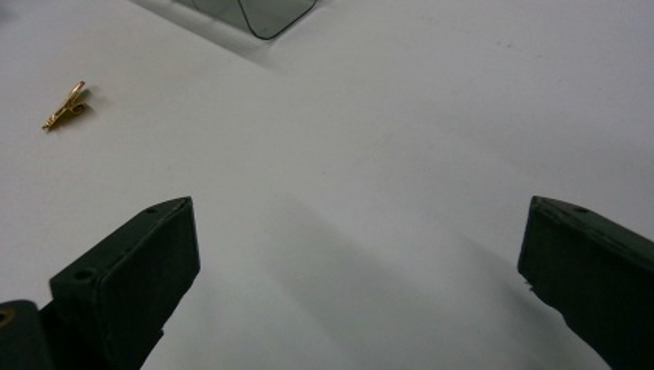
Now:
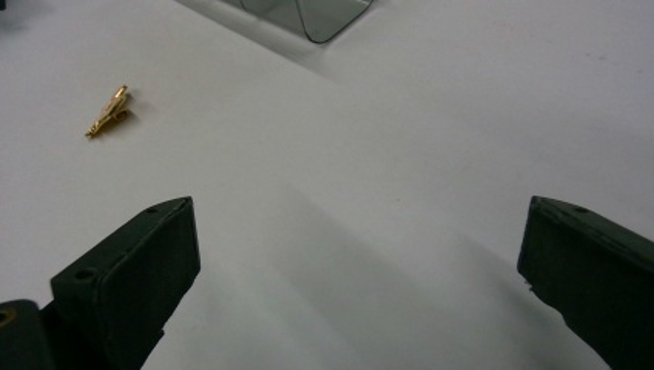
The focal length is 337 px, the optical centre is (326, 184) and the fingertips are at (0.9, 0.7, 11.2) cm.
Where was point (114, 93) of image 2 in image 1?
[72, 88]
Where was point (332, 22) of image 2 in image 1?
[278, 20]
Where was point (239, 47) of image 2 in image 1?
[193, 44]
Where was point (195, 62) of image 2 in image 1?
[151, 59]
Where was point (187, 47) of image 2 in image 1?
[145, 45]
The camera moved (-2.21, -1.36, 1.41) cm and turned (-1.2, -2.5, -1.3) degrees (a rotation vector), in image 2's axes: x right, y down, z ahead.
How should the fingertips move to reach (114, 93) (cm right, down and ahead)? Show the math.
In image 1: (72, 88)
Lens distortion: small, but there's too little parallax to triangulate reliably
Depth by eye ≈ 19.8 cm
Right of the camera ≈ -12.6 cm
Down from the camera ≈ -5.4 cm
From the fingertips = (right, down, depth) − fingertips = (-12.6, -5.4, 19.8) − (0.9, 0.7, 11.2) = (-13.5, -6.1, 8.6) cm
Between the fingers? no
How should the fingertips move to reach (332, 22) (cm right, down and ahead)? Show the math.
In image 1: (278, 20)
Lens distortion: small
With the camera's turn undone = (278, 20) rotated by (1.2, 2.5, 1.3) degrees = (296, 11)
Parallax in x = 296 − 332 = -36 px
Pixels from centre = 296 − 326 = -30 px
Depth = (focal length × move right − pixels from centre × move ahead) / parallax = (337 × (-2.21) − (-30) × 1.41) / (-36) = (-744.77 − (-42.3)) / (-36) = -702.47 / (-36) = 19.5 cm
Right of the camera = (x − centre x) × depth / focal length = (332 − 326) × 19.5 / 337 = 0.3 cm
Down from the camera = (y − centre y) × depth / focal length = (22 − 184) × 19.5 / 337 = -9.4 cm
From the fingertips = (right, down, depth) − fingertips = (0.3, -9.4, 19.5) − (0.9, 0.7, 11.2) = (-0.6, -10.1, 8.3) cm
Between the fingers? no
